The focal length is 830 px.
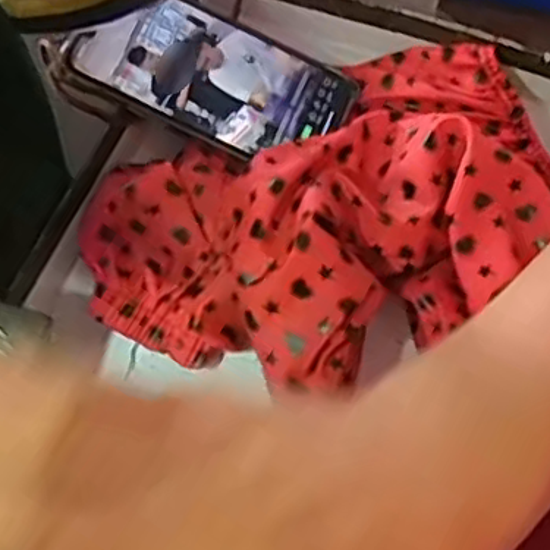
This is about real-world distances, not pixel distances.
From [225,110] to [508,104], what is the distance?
5.79 inches

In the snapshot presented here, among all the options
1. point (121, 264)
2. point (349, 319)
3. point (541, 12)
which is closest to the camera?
point (349, 319)

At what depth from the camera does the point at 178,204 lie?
405 millimetres

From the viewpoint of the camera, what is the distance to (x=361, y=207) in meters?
0.384

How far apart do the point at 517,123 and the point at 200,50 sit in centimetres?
17.0

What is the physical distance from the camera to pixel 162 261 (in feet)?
1.308

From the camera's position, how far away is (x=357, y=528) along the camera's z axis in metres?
0.191

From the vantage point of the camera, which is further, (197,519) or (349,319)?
(349,319)

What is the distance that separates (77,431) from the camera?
18.2cm

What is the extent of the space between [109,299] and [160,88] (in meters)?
0.116

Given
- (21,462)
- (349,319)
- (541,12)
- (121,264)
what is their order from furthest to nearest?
1. (541,12)
2. (121,264)
3. (349,319)
4. (21,462)

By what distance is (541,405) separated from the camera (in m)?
0.234

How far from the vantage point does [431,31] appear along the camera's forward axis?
44.9cm

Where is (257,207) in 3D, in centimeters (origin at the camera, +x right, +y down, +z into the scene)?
(-0.8, -3.0, 36.5)

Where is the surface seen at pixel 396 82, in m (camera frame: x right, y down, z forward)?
(0.066, -0.104, 0.446)

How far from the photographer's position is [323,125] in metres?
0.441

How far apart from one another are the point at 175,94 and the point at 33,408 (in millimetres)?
279

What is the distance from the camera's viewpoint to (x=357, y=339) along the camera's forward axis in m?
0.361

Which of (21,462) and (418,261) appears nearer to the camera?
(21,462)

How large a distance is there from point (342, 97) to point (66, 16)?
156 mm

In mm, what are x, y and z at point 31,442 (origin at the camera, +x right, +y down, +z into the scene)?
(-52, 35, 176)

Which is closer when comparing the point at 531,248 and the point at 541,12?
the point at 531,248

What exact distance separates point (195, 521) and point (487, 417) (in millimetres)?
90
